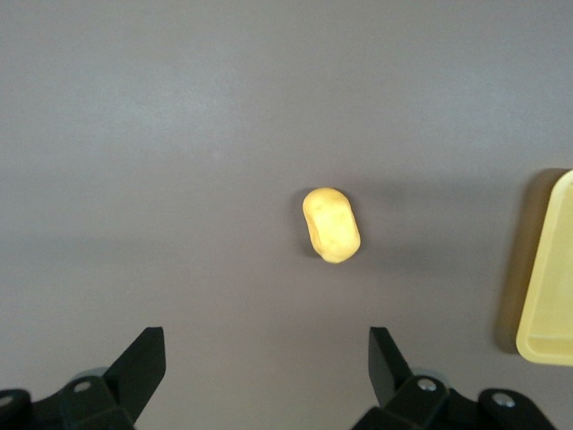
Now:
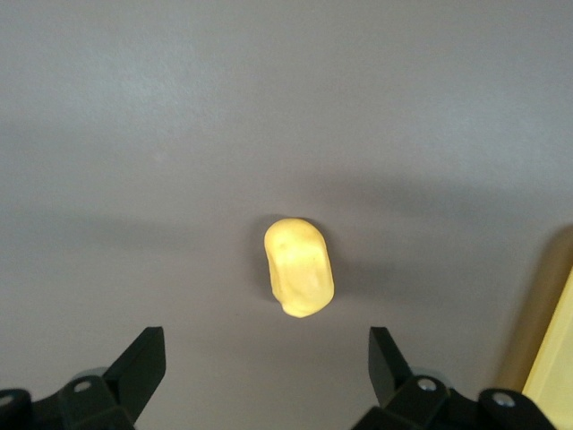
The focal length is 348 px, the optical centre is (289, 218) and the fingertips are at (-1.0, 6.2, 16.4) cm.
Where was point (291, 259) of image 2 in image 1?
[325, 216]
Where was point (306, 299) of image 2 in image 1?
[340, 247]
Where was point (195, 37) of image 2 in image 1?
[235, 62]
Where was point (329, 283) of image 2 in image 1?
[356, 233]
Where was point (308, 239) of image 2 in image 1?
[336, 201]
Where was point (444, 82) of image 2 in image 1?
[427, 71]
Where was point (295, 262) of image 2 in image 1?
[329, 219]
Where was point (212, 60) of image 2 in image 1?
[249, 77]
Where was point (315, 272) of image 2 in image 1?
[344, 225]
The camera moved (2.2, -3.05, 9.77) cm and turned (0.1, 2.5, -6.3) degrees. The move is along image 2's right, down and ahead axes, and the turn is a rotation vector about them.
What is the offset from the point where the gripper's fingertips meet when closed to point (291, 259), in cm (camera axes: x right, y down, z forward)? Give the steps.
Same point in image 1: (325, 216)
Lens distortion: small
Without the rotation = (325, 216) rotated by (-0.1, -2.5, 6.3) degrees = (310, 220)
Shift in y = 220 - 259 = -39 px
Pixels from centre = 220 - 218 = 2 px
Depth = (focal length * move down - pixels from centre * move ahead) / shift = (348 * (-3.05) - 2 * 9.77) / (-39) = (-1061.4 - 19.54) / (-39) = -1080.94 / (-39) = 27.7 cm
Right of the camera = (x - centre x) * depth / focal length = (291 - 289) * 27.7 / 348 = 0.2 cm
Down from the camera = (y - centre y) * depth / focal length = (259 - 218) * 27.7 / 348 = 3.3 cm
Offset = (right, down, depth) - fingertips = (0.2, 3.3, 27.7) - (-1.0, 6.2, 16.4) = (1.2, -2.9, 11.3) cm
Is that point where the fingertips would close? no
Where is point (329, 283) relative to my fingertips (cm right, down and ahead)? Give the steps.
Same point in image 1: (356, 233)
Lens distortion: small
Without the rotation = (356, 233) rotated by (-0.1, -2.5, 6.3) degrees = (338, 240)
Shift in y = 240 - 283 = -43 px
Pixels from centre = 240 - 218 = 22 px
Depth = (focal length * move down - pixels from centre * move ahead) / shift = (348 * (-3.05) - 22 * 9.77) / (-43) = (-1061.4 - 214.94) / (-43) = -1276.34 / (-43) = 29.7 cm
Right of the camera = (x - centre x) * depth / focal length = (329 - 289) * 29.7 / 348 = 3.4 cm
Down from the camera = (y - centre y) * depth / focal length = (283 - 218) * 29.7 / 348 = 5.5 cm
Offset = (right, down, depth) - fingertips = (3.4, 5.5, 29.7) - (-1.0, 6.2, 16.4) = (4.4, -0.7, 13.3) cm
Is that point where the fingertips would close? no
